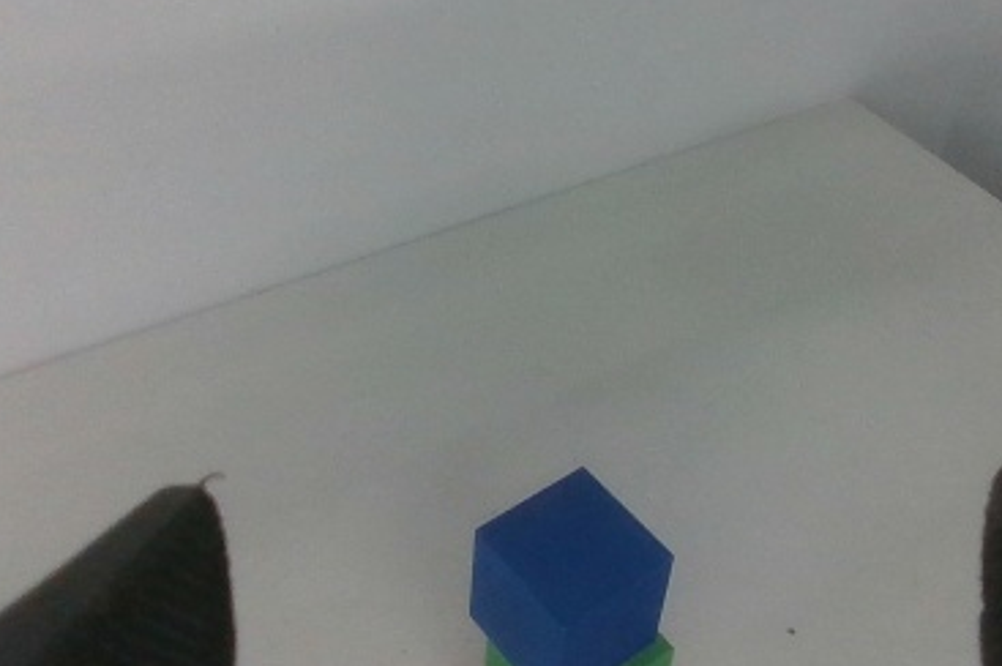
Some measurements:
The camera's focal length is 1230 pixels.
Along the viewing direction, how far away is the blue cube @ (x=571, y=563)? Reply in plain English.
Measured from the camera, the blue cube @ (x=571, y=563) is 436 millimeters away.

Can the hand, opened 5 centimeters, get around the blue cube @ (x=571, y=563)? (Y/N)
N.

